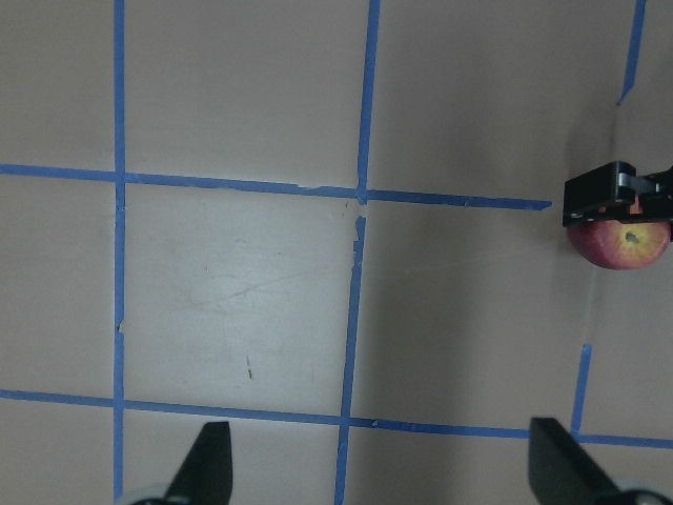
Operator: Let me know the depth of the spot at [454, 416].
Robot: ~514 mm
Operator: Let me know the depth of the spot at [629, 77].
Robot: ~442 mm
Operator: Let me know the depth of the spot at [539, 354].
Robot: ~501 mm
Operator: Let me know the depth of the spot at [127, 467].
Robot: ~531 mm
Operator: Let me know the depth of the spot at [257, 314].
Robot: ~497 mm
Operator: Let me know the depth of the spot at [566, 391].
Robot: ~508 mm
